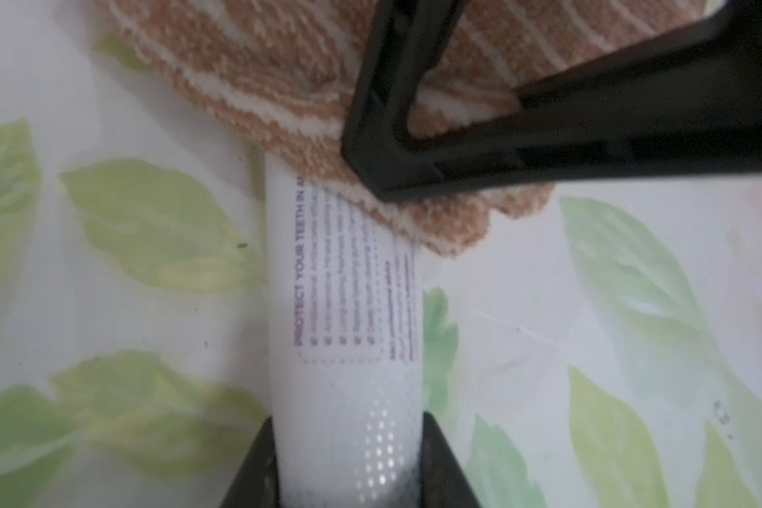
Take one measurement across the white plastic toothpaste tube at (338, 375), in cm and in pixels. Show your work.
True size ≈ 2.9 cm
Endpoints: (271, 377), (421, 374)
Apparent size = √((421 − 271)² + (377 − 374)²) = 150 px
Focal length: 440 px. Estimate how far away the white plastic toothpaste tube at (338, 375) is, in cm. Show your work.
Depth = focal length × true size / apparent size = 440 × 2.9 / 150 = 8.5 cm
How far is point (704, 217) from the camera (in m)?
0.134
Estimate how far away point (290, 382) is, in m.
0.082
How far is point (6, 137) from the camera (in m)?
0.102
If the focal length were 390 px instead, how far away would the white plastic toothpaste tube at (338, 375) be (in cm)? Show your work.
Depth = focal length × true size / apparent size = 390 × 2.9 / 150 = 7.5 cm
